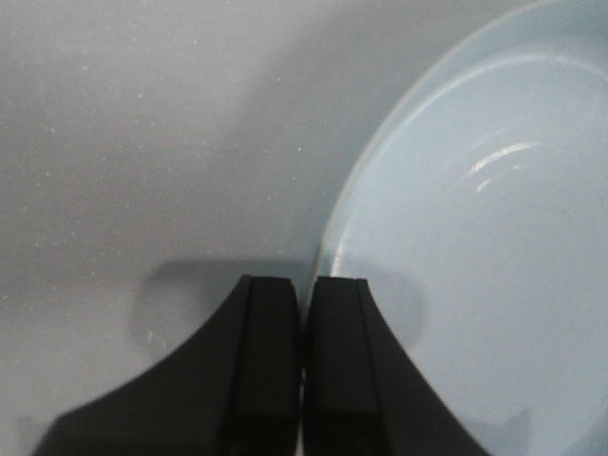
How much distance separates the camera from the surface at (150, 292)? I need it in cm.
About 13.5 cm

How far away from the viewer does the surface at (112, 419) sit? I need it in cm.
About 6.3 cm

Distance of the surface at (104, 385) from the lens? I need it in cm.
About 13.8 cm

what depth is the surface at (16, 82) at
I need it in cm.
About 11.2 cm

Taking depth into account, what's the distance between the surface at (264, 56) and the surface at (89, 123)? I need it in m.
About 0.049 m

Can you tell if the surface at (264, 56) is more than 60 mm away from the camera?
Yep

